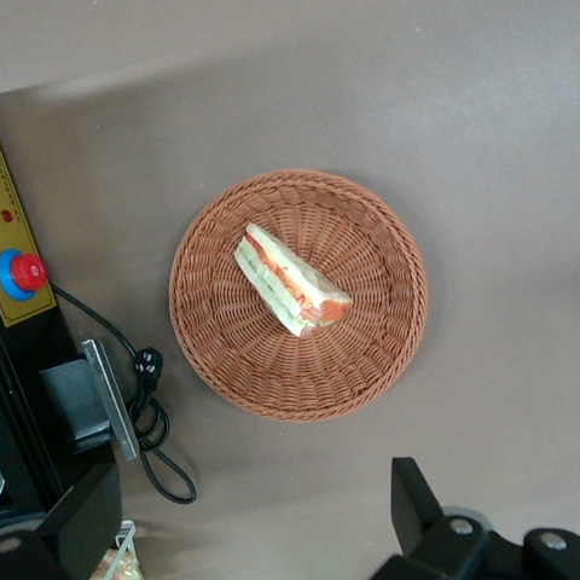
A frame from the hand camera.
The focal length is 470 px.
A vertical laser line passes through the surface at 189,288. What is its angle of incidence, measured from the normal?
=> 59°.
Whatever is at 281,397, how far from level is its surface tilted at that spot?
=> 53°.
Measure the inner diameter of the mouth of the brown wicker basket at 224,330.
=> 11 in.
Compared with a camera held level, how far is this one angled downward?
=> 77°.
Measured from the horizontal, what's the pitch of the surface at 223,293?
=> 3°.
